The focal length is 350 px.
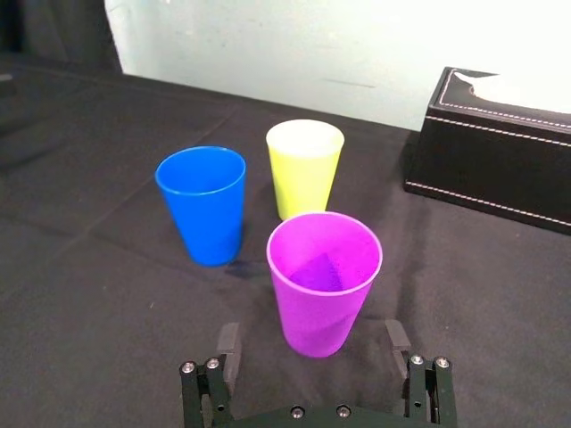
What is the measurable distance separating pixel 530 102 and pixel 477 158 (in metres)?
0.071

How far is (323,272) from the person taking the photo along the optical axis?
0.244 meters

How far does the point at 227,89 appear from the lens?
0.884m

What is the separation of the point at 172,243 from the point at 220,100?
317 millimetres

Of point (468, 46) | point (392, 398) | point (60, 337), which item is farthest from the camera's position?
point (468, 46)

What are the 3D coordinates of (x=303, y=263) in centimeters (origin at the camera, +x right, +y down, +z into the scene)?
(1.0, 3.0, 23.9)

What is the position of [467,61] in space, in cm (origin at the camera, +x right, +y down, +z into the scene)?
(32.1, -28.4, 62.7)

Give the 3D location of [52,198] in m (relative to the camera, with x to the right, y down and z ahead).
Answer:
(-0.242, -0.022, 0.356)

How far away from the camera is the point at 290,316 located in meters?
0.202

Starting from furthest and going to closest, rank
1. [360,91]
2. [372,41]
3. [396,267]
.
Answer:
[360,91] > [372,41] > [396,267]

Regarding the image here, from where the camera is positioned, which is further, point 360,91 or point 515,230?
point 360,91

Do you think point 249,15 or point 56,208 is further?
point 249,15

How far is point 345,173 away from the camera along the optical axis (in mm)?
401

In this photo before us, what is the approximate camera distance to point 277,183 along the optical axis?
0.995 ft

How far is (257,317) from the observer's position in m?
0.255

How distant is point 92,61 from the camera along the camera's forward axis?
2.659ft

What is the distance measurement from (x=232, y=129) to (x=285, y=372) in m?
0.342

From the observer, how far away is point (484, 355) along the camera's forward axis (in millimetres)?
236

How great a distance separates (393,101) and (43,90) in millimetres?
640

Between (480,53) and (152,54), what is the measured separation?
2.548 feet

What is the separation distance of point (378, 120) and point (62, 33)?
744 mm

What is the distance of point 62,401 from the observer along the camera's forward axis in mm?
208

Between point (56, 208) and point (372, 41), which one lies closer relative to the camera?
point (56, 208)
